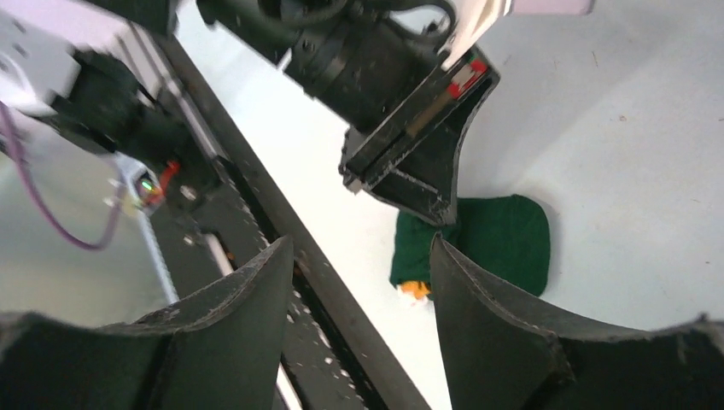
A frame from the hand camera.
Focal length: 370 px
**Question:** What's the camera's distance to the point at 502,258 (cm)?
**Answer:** That's 26.3 centimeters.

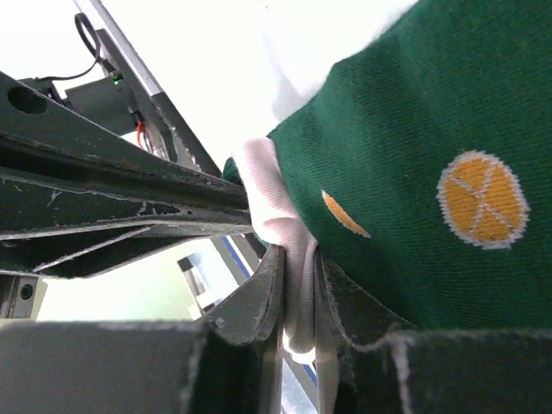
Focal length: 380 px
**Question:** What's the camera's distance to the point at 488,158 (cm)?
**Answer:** That's 6.5 centimeters.

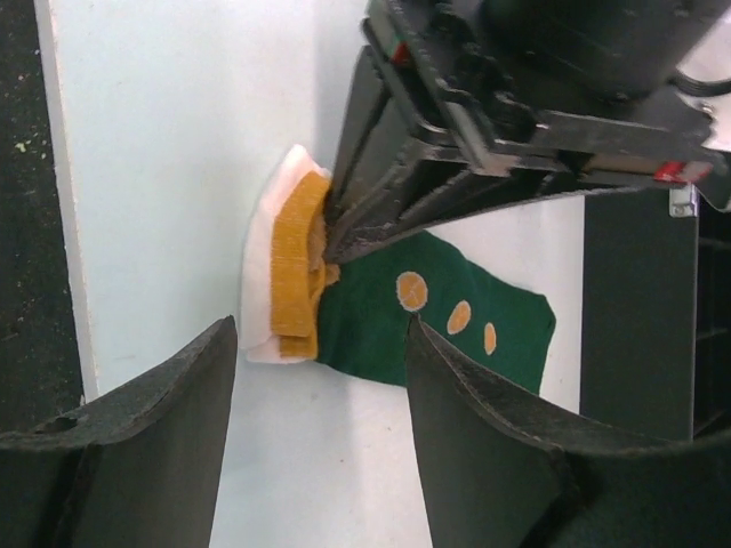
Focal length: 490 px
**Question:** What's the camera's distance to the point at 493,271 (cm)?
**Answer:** That's 31.6 centimeters.

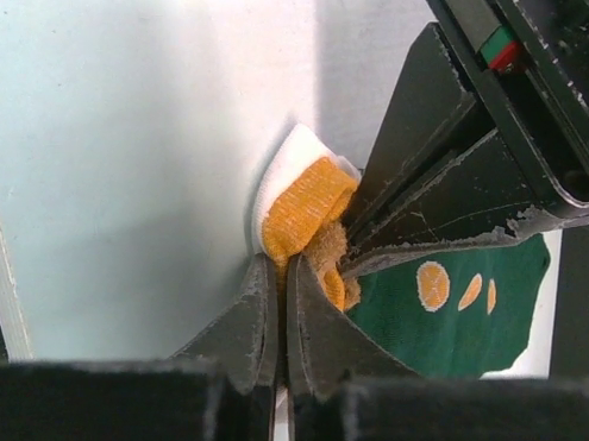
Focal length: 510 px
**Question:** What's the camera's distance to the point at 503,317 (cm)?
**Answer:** That's 26.6 centimeters.

